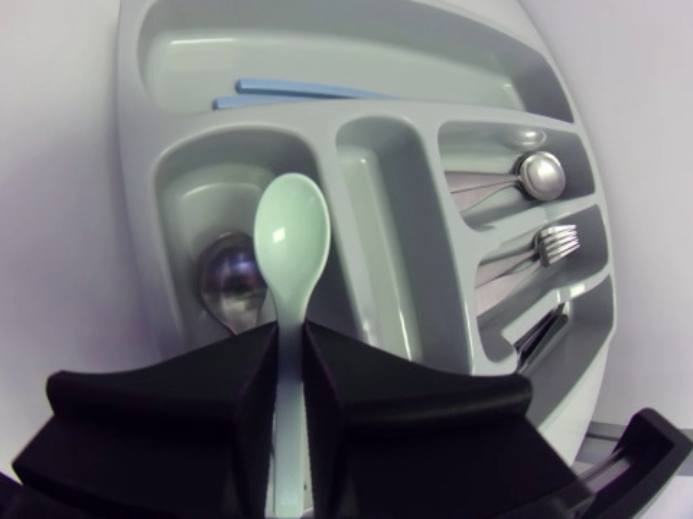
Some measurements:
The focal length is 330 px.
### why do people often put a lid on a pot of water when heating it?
the lid traps heat so the water boils faster.

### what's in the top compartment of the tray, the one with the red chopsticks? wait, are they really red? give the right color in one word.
blue

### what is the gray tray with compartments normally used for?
sorting and storing utensils

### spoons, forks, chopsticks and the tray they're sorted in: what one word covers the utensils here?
cutlery

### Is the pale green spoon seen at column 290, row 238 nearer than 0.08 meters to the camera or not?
no

